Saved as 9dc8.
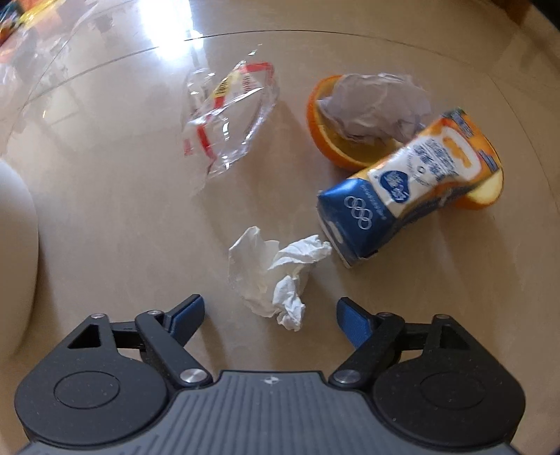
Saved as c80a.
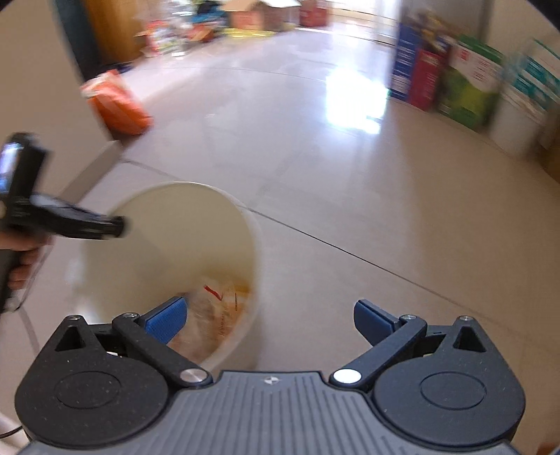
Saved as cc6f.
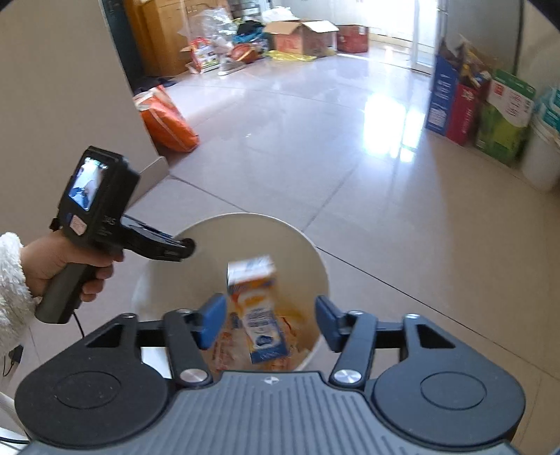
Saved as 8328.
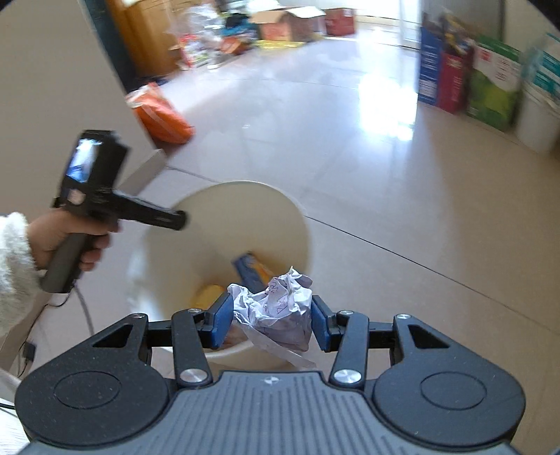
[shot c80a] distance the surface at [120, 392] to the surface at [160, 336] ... 54 mm
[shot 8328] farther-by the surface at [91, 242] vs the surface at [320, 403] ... 136 mm
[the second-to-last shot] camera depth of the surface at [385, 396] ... 48 mm
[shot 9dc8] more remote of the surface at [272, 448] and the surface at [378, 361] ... The surface at [378, 361]
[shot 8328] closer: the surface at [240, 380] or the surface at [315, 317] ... The surface at [240, 380]
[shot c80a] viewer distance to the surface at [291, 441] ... 38 mm
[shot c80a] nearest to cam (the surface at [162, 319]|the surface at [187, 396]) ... The surface at [187, 396]
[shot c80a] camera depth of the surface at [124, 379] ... 48 mm
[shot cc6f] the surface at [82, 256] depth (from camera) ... 168 mm
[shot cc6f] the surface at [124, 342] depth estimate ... 66 mm
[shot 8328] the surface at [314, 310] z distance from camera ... 116 mm
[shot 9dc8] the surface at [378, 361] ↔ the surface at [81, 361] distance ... 83 mm
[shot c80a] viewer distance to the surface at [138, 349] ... 65 mm
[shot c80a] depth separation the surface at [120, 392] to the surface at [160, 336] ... 52 mm
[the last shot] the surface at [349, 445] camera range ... 35 mm
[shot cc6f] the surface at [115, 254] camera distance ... 197 mm
